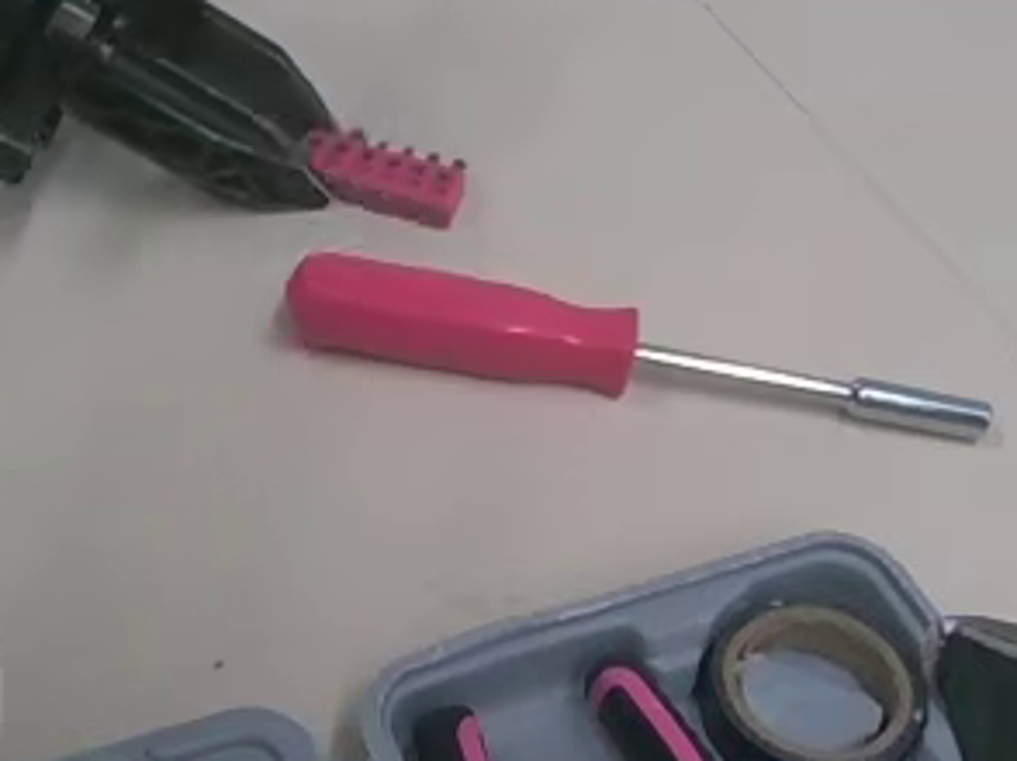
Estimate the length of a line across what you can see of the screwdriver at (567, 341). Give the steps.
Real span ≈ 17.1 cm
Endpoints: (287, 294), (989, 413)
Apparent span = √((989 - 287)² + (413 - 294)²) = 712 px
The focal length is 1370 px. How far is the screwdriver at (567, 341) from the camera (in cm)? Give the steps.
Distance from the camera = focal length × real span / apparent span = 1370 × 17.1 / 712 = 32.9 cm
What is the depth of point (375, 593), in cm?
29.6
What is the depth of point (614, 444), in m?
0.33
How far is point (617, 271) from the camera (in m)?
0.36
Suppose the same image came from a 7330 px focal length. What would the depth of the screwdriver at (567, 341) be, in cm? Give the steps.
Distance from the camera = focal length × real span / apparent span = 7330 × 17.1 / 712 = 176.0 cm
